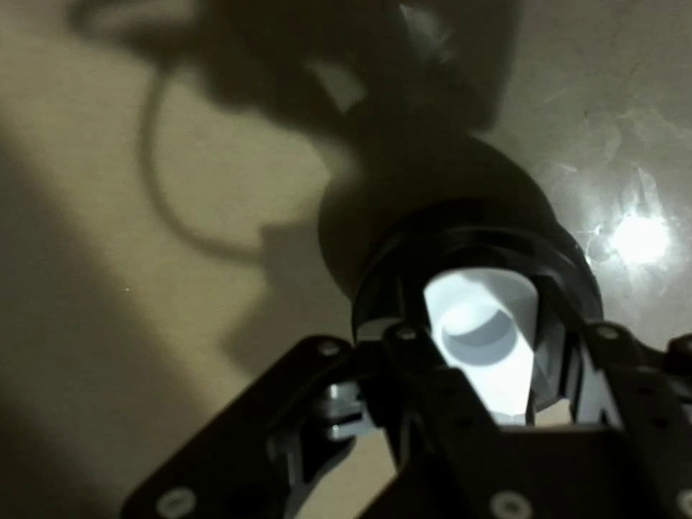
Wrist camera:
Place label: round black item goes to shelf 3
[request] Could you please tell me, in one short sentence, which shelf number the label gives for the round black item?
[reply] The label gives shelf 3.
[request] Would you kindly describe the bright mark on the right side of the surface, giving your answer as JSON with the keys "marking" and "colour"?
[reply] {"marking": "glare spot", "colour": "white"}
[request] Let me know the depth of the point at (551, 297). (Unit: cm) Number only.
[reply] 15.0
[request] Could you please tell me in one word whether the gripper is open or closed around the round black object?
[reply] Closed
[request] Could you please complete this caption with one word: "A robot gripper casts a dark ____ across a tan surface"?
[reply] Shadow
